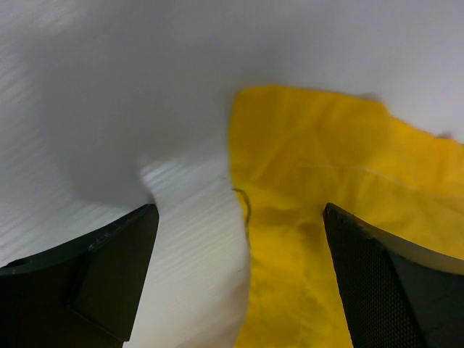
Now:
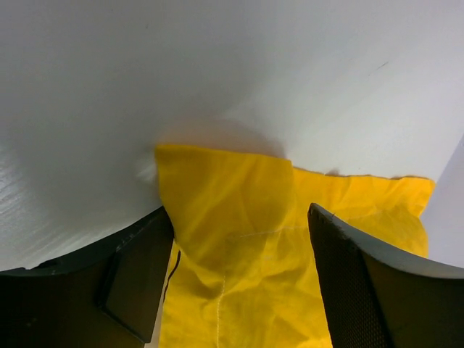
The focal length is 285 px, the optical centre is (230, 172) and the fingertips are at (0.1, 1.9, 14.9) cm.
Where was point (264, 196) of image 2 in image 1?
[348, 139]
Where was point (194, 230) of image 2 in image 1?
[267, 166]
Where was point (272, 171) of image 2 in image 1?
[357, 113]
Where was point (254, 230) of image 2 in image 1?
[337, 171]
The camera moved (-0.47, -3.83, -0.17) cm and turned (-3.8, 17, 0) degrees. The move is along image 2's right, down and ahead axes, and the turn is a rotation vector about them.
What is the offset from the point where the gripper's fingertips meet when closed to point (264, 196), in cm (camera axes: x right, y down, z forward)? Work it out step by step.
In image 1: (348, 139)
Lens distortion: small
With the camera's turn undone = (348, 139) rotated by (3.8, -17, 0) degrees = (258, 123)
Parallax in y = 123 - 196 = -73 px
Pixels from centre = 123 - 172 = -49 px
Depth = (focal length * move down - pixels from centre * move ahead) / parallax = (285 * (-3.83) - (-49) * (-0.17)) / (-73) = (-1091.55 - 8.33) / (-73) = -1099.88 / (-73) = 15.1 cm
Right of the camera = (x - centre x) * depth / focal length = (264 - 230) * 15.1 / 285 = 1.8 cm
Down from the camera = (y - centre y) * depth / focal length = (196 - 172) * 15.1 / 285 = 1.3 cm
From the fingertips = (right, down, depth) - fingertips = (1.8, 1.3, 15.1) - (0.1, 1.9, 14.9) = (1.7, -0.6, 0.2) cm
Would the fingertips close on that exact spot? maybe
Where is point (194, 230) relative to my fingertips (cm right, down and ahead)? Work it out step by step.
In image 1: (267, 166)
Lens distortion: small
With the camera's turn undone = (267, 166) rotated by (3.8, -17, 0) degrees = (182, 147)
Parallax in y = 147 - 230 = -83 px
Pixels from centre = 147 - 172 = -25 px
Depth = (focal length * move down - pixels from centre * move ahead) / parallax = (285 * (-3.83) - (-25) * (-0.17)) / (-83) = (-1091.55 - 4.25) / (-83) = -1095.8 / (-83) = 13.2 cm
Right of the camera = (x - centre x) * depth / focal length = (194 - 230) * 13.2 / 285 = -1.7 cm
Down from the camera = (y - centre y) * depth / focal length = (230 - 172) * 13.2 / 285 = 2.7 cm
From the fingertips = (right, down, depth) - fingertips = (-1.7, 2.7, 13.2) - (0.1, 1.9, 14.9) = (-1.8, 0.8, -1.7) cm
Would the fingertips close on that exact spot? yes
